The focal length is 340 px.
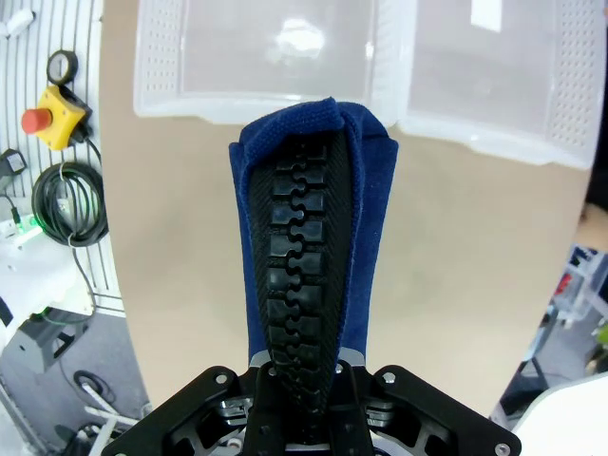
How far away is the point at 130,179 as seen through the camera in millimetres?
350

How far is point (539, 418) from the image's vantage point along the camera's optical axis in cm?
52.4

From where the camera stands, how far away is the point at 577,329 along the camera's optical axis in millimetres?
1501

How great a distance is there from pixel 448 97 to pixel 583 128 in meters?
0.148

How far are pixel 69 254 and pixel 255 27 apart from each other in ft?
1.632

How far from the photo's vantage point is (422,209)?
1.165 feet

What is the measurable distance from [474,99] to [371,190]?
260 mm

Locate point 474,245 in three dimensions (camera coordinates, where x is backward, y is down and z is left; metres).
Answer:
(-0.370, 0.013, -0.198)

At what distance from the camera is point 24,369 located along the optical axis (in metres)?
1.807

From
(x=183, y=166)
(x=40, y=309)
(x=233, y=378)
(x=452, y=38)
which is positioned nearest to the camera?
(x=233, y=378)

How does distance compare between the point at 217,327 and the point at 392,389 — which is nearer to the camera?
the point at 392,389

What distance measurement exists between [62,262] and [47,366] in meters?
1.175

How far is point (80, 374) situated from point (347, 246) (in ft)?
7.794

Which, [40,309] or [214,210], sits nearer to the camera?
[214,210]

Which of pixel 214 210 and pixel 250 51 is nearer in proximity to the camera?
pixel 250 51

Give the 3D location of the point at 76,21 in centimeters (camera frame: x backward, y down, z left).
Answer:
(-38.4, -34.0, 36.4)

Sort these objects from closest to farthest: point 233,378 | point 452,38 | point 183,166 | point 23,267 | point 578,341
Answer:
point 233,378 → point 452,38 → point 183,166 → point 23,267 → point 578,341

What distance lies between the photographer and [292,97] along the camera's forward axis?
31.1 cm

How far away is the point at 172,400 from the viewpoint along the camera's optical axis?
0.090 meters

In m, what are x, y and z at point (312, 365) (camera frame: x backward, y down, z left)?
(-0.084, 0.033, -0.002)

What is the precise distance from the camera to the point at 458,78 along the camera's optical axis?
29.6cm

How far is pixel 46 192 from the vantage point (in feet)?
1.533

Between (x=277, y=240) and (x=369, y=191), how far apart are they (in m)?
0.057
